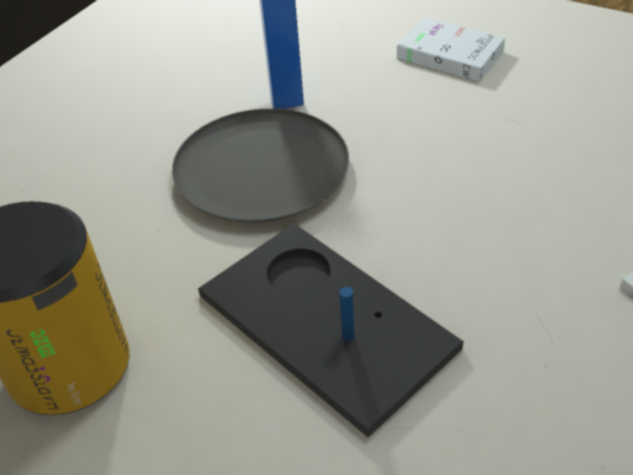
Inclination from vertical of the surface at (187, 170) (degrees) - 72°
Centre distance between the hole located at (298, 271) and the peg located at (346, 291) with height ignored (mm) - 66 millimeters
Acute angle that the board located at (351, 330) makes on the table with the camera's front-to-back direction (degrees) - 40°
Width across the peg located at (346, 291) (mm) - 8 millimeters
